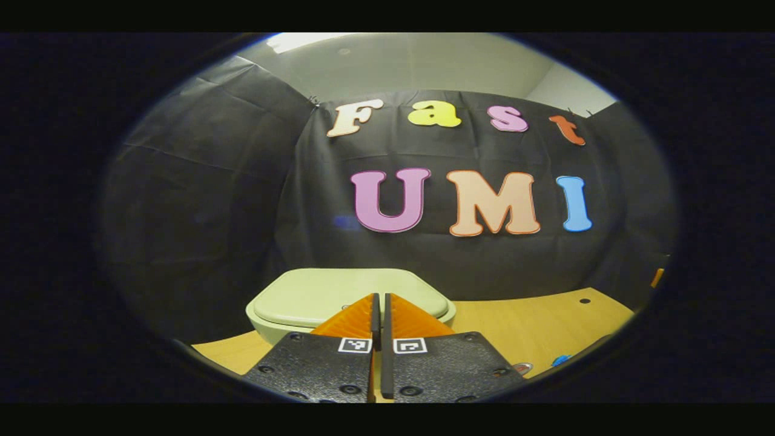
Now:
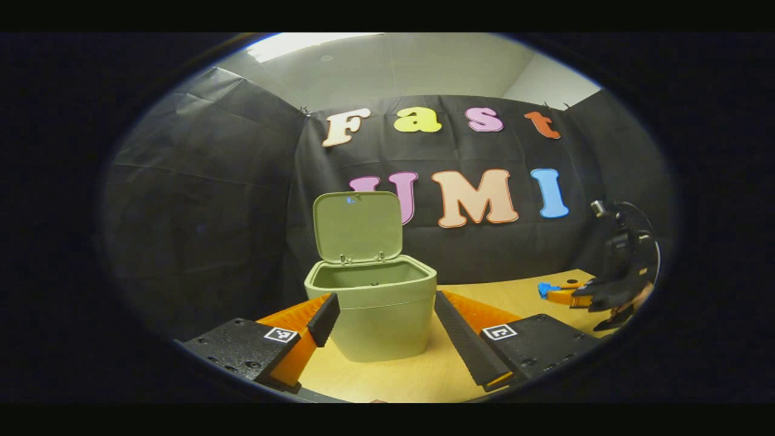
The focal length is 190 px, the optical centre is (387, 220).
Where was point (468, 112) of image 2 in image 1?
[491, 110]
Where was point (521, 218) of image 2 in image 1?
[543, 230]
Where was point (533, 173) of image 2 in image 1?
[558, 180]
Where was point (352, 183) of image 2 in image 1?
[354, 177]
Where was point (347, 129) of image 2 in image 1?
[356, 120]
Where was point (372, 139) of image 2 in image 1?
[382, 131]
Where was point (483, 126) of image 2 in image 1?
[506, 125]
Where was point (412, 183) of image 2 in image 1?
[423, 181]
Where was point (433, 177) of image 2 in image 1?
[449, 176]
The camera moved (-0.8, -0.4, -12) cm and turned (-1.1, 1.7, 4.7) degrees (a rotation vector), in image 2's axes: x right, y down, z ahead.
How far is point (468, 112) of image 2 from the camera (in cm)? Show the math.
Match in image 1: (491, 110)
Lens distortion: too large to triangulate
Depth by eye ≈ 77.7 cm
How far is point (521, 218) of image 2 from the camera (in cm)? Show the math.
Match in image 1: (543, 230)
Lens distortion: too large to triangulate
Depth by eye ≈ 67.0 cm
